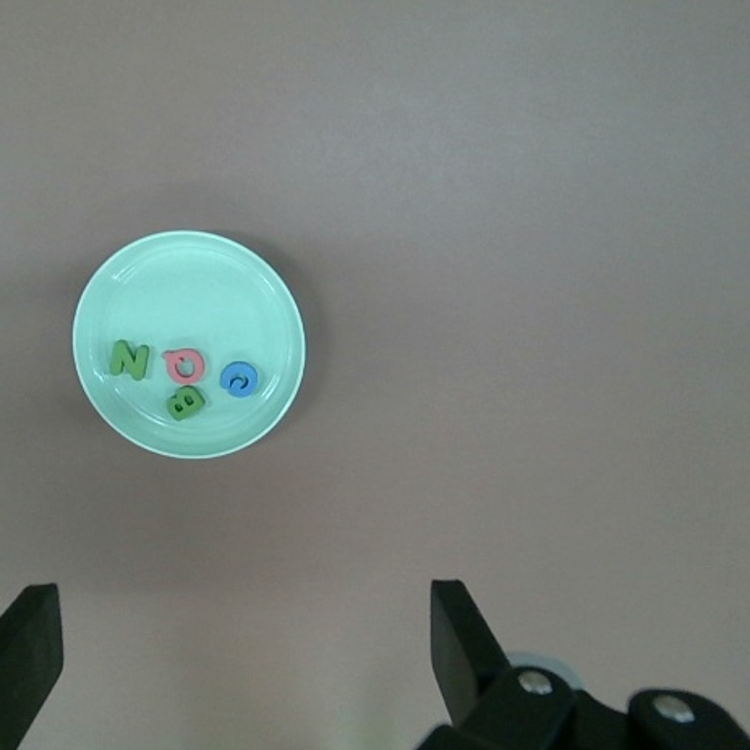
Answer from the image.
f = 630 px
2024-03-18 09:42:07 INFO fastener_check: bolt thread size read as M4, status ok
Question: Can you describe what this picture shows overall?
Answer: A plate with a few small colourful letter-shaped pieces on it sits on a plain greyish surface. Dark gripper parts show along the bottom edge, and the rest of the surface is mostly empty.

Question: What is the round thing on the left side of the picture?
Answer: It is a mint green plate.

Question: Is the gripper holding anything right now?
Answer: No, the gripper's jaws are open with nothing visible between them.

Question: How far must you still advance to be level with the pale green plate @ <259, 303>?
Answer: 15.3 inches

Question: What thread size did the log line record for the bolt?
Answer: M4

